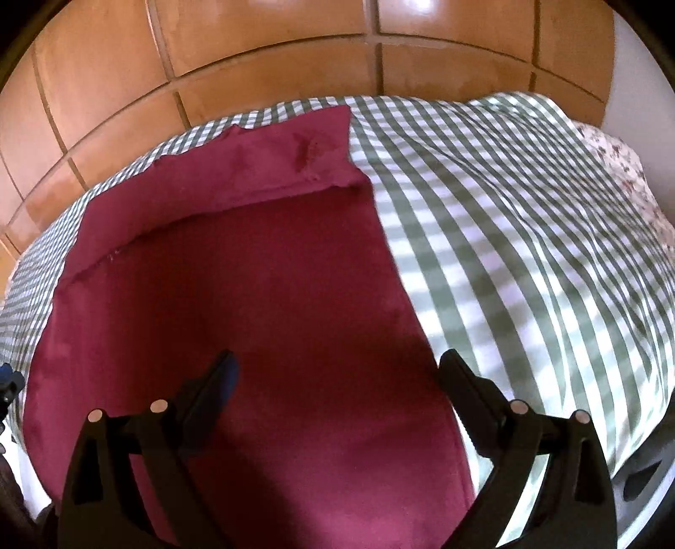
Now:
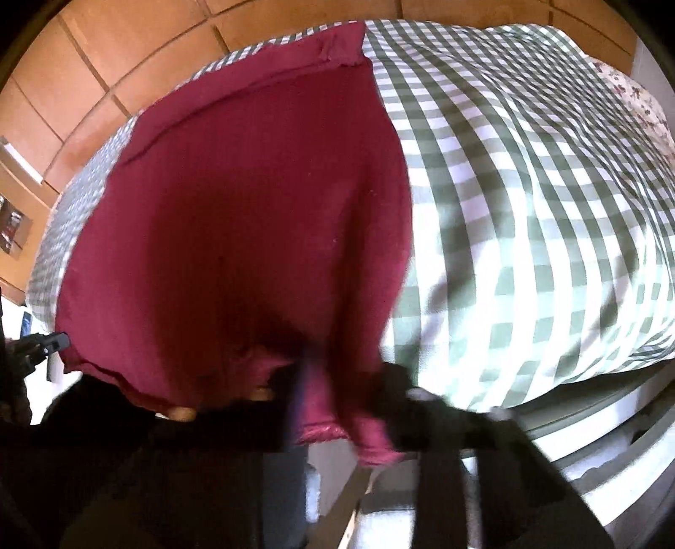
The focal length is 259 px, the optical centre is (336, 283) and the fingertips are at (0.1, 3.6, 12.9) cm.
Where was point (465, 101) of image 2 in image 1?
[481, 241]
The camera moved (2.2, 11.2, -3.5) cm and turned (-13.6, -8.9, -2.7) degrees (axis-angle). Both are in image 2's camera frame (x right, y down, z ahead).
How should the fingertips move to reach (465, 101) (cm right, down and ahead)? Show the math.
In image 1: (481, 241)
Lens distortion: too large to triangulate
Estimated depth ≈ 15.0 cm
Right of the camera ≈ 10.3 cm
Down from the camera ≈ -14.5 cm
Offset = (right, down, depth) - fingertips = (10.3, -14.5, 15.0) - (0.1, 3.6, 12.9) = (10.2, -18.1, 2.1) cm
Between the fingers? no
